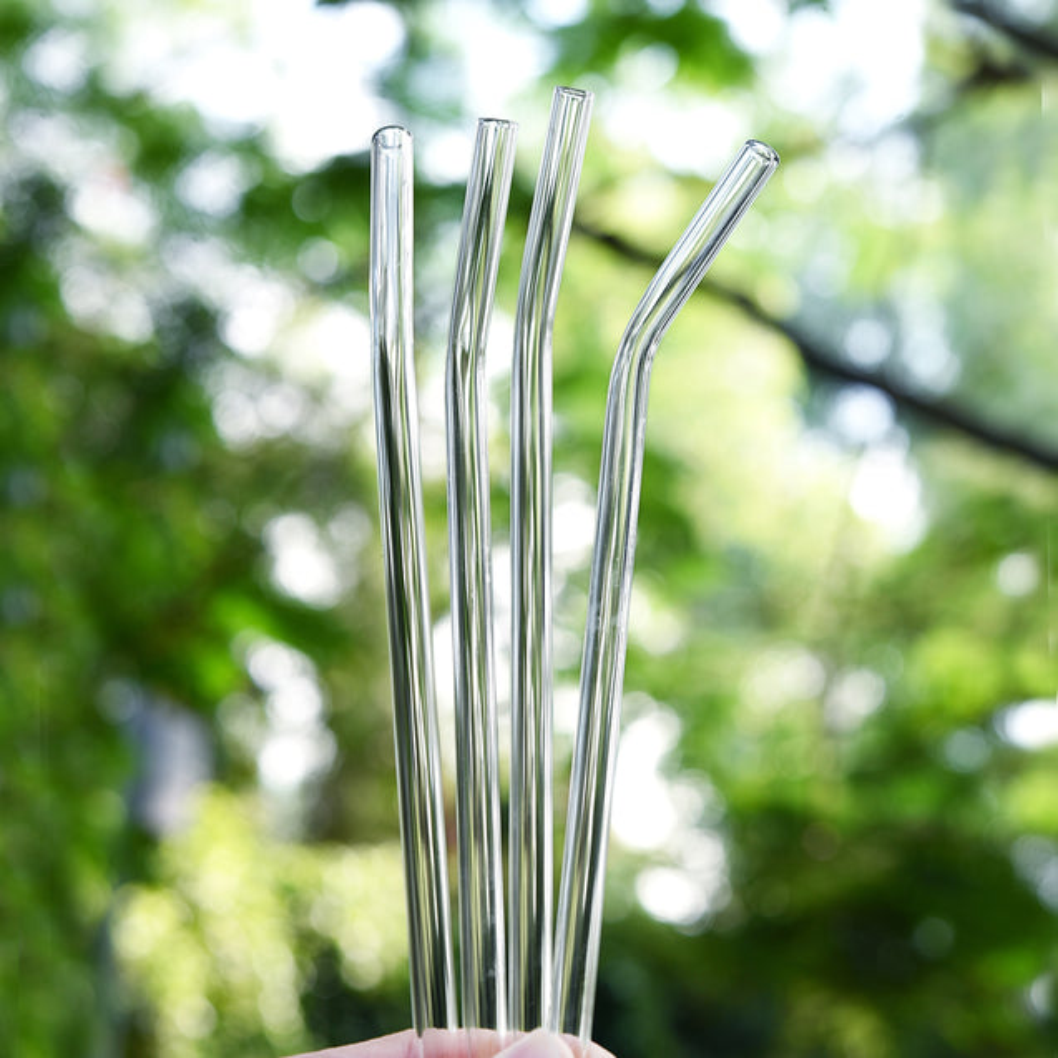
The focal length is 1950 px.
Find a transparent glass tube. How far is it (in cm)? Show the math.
Location: (535, 560)
Endpoints: (522, 1025), (562, 88)
Size in the image = √((562 − 522)² + (1025 − 88)²) = 938 px
True size ≈ 18.0 cm
Depth = focal length × true size ÷ size in the image = 1950 × 18.0 ÷ 938 = 37.4 cm
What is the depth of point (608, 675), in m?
0.377
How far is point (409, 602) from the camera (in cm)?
37.5
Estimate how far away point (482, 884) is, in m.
0.374
